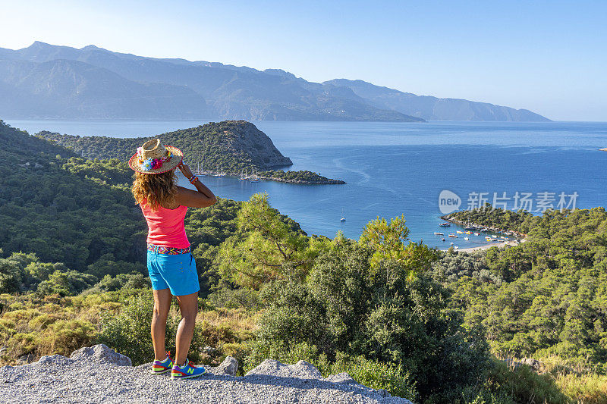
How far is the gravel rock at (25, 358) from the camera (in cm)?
444.1
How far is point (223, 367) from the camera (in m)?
4.17
